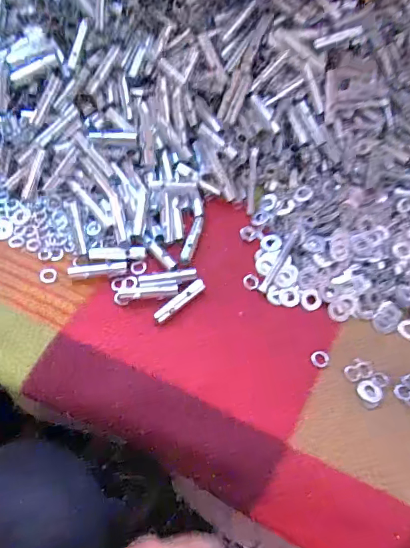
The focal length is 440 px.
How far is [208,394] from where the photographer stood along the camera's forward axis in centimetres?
29.9

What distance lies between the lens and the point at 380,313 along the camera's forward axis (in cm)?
34.3

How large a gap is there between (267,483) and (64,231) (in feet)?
0.79

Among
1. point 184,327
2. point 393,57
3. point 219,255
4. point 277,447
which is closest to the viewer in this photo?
point 277,447

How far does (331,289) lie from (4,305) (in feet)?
0.81

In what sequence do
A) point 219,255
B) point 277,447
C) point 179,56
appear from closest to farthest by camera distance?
point 277,447 → point 219,255 → point 179,56

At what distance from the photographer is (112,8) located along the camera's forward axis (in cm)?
37.6

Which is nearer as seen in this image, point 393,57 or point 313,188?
point 313,188

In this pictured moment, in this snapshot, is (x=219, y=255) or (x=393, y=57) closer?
(x=219, y=255)

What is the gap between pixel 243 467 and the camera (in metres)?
0.28

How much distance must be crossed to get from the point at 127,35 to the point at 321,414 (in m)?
0.35

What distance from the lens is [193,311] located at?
12.87 inches

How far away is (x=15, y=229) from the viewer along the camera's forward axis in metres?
0.36

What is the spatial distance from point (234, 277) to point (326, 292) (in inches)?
2.87

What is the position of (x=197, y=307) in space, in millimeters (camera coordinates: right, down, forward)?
(-6, 25, 328)

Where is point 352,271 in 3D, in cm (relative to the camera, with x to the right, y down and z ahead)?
(11.8, -0.2, 34.9)

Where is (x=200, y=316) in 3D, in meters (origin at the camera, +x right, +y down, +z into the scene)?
(-0.004, 0.032, 0.326)

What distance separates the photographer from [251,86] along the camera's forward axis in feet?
1.28

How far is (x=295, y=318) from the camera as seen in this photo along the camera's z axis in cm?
33.4

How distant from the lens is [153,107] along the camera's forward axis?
15.39 inches

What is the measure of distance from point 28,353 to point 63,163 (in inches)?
6.25

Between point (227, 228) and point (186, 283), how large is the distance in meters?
0.07

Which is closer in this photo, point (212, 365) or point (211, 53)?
point (212, 365)
